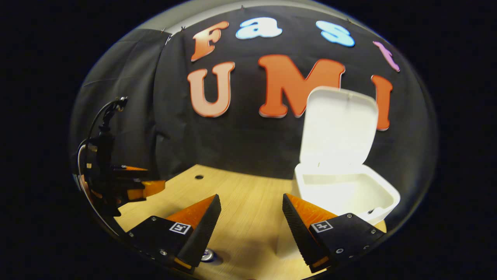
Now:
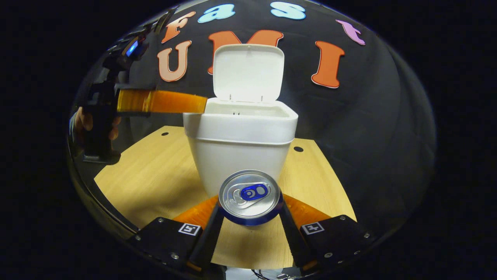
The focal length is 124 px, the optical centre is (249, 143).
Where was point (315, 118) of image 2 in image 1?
hidden
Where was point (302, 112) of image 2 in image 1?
hidden
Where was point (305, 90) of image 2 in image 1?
hidden
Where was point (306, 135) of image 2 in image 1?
hidden
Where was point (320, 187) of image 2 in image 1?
hidden
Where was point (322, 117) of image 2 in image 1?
hidden
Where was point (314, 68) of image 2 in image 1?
hidden
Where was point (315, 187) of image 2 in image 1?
hidden
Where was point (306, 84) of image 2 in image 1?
hidden
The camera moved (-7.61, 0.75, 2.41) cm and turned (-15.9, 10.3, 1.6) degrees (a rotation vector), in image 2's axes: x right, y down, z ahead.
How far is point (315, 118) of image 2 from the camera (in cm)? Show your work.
Match in image 1: hidden, so can't triangulate
Depth ≈ 48.5 cm
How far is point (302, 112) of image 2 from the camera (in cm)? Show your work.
Match in image 1: hidden, so can't triangulate
Depth ≈ 48.1 cm
